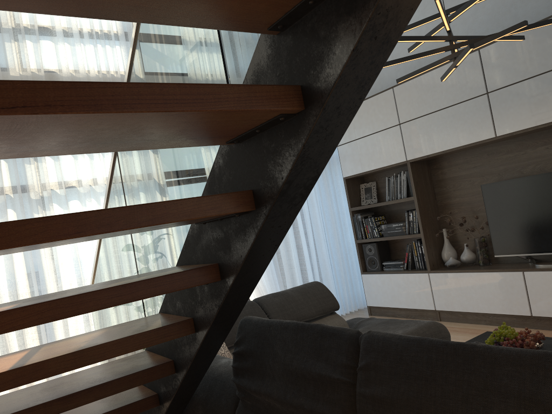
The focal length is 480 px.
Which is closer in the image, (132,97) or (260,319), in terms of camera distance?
(132,97)

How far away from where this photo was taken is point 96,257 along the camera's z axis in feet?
8.82

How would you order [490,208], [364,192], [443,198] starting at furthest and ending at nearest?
[364,192] → [443,198] → [490,208]

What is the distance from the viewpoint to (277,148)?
1.06m

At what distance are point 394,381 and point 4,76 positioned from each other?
4464mm

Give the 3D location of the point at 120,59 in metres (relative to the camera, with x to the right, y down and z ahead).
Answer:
(-1.59, -1.51, 4.90)

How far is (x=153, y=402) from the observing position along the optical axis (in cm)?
196

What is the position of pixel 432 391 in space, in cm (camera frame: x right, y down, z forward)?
(33, 39, 100)

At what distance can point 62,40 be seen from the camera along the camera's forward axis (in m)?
4.51

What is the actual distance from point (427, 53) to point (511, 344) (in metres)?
1.71

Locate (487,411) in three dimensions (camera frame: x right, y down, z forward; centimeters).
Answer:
(40, 38, 90)

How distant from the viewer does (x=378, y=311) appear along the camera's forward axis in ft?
18.5

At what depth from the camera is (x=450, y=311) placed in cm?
479

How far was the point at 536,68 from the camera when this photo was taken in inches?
150

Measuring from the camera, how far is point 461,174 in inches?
191

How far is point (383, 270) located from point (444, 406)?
4.70 metres

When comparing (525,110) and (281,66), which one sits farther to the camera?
(525,110)

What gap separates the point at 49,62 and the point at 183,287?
411 cm

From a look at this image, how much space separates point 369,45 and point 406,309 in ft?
15.8

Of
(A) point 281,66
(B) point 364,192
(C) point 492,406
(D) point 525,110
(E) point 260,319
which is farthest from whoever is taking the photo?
(B) point 364,192

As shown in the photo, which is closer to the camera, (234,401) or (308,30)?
(308,30)

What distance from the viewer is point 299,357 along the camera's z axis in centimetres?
139

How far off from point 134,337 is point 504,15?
14.2 ft
